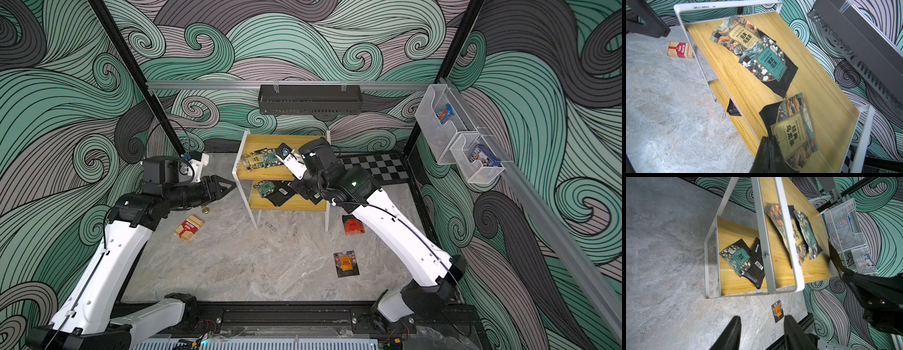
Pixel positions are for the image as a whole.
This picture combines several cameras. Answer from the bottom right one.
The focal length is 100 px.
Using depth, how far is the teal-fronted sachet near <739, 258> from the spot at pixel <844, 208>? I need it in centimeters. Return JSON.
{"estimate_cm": 73.5}
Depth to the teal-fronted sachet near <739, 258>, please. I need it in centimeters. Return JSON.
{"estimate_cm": 26.4}
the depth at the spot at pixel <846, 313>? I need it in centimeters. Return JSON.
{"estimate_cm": 64.8}
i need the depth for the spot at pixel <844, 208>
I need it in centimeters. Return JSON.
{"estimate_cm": 60.0}
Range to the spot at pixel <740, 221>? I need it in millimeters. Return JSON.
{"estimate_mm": 535}
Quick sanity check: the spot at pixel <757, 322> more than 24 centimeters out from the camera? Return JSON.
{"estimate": true}
